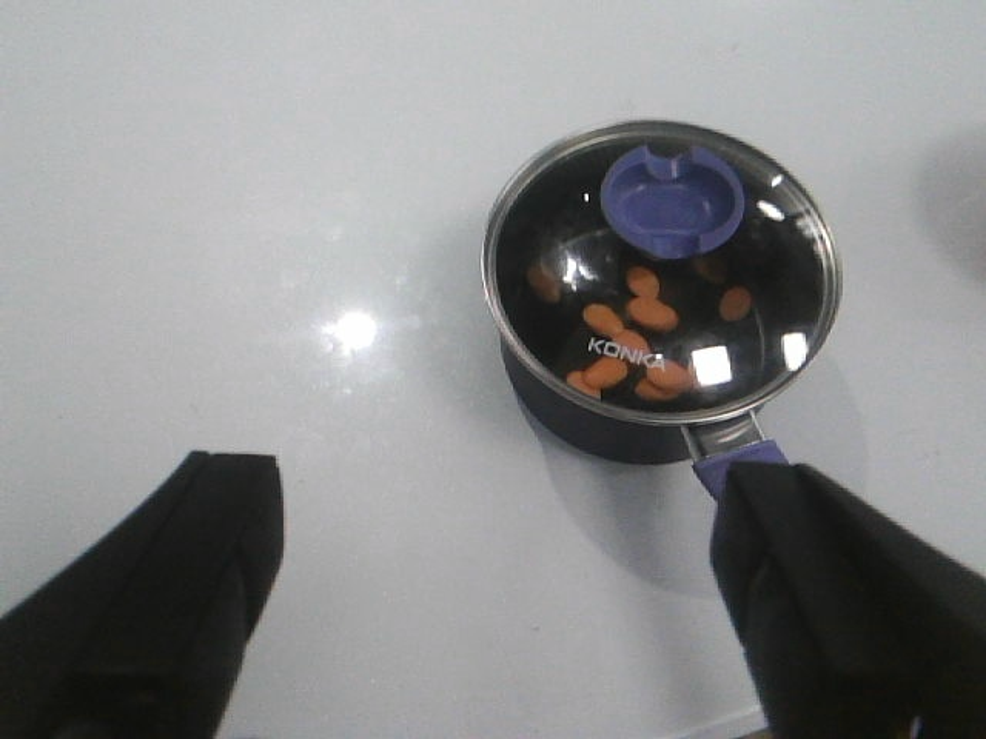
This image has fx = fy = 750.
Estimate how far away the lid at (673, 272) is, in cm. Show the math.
Real size ≈ 17.0 cm
Edge pixels: (484, 272), (838, 272)
Size in the image = 838 − 484 = 354 px
Distance from the camera = focal length × real size / size in the image = 750 × 17.0 / 354 = 36.0 cm
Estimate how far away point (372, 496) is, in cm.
41.9
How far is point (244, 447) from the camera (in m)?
0.437
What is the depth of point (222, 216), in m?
0.513
